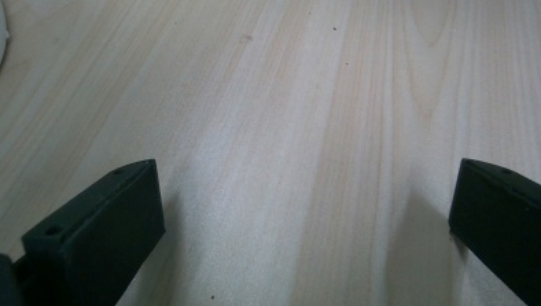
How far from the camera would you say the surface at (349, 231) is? 9.6 cm
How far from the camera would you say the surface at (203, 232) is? 9.6 cm
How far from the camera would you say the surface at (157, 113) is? 11.6 cm
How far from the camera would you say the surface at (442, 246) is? 9.3 cm
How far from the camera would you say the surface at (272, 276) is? 9.0 cm
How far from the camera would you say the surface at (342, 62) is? 12.7 cm
